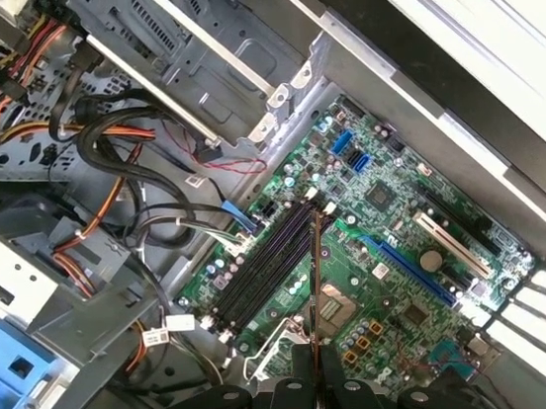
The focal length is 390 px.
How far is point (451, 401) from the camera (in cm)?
10.6
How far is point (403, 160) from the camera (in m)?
0.346
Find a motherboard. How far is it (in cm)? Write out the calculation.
Location: (411, 252)
Opposite edges: (254, 201), (473, 373)
Size in pixels = √((473 − 254)² + (373 − 201)²) = 278 px
Actual size ≈ 24.7 cm
Distance = focal length × actual size / size in pixels = 390 × 24.7 / 278 = 34.7 cm
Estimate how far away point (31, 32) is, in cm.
20.1
